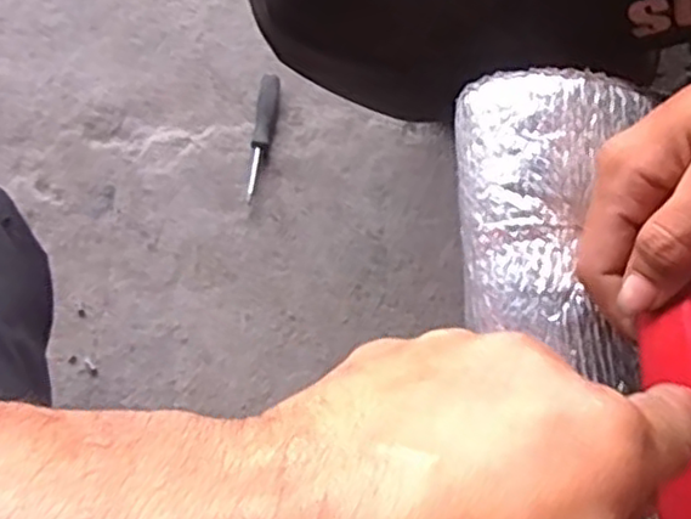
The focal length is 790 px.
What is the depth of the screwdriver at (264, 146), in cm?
84.7
